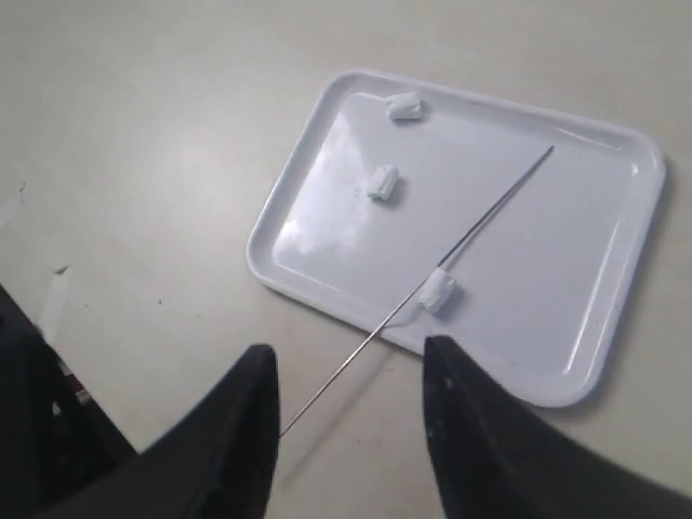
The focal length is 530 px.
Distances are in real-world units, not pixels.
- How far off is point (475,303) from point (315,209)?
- 14.6 centimeters
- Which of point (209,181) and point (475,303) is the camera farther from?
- Point (209,181)
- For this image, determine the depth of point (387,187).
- 41.3 centimeters
